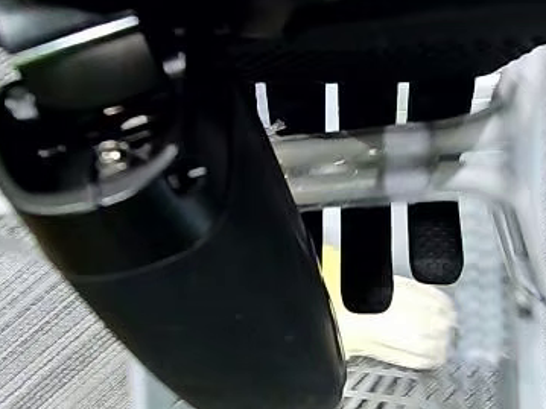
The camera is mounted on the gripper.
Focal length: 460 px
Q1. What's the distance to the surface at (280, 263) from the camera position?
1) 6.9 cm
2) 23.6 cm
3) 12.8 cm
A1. 1)

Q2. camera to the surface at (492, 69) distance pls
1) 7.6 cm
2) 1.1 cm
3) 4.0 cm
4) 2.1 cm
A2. 1)

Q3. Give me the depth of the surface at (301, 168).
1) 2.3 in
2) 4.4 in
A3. 2)

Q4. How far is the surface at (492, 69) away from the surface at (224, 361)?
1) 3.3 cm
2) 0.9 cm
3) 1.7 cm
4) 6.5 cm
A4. 4)

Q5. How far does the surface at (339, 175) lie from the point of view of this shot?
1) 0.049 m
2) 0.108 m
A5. 2)

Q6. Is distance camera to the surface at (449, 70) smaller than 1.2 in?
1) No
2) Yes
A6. 1)

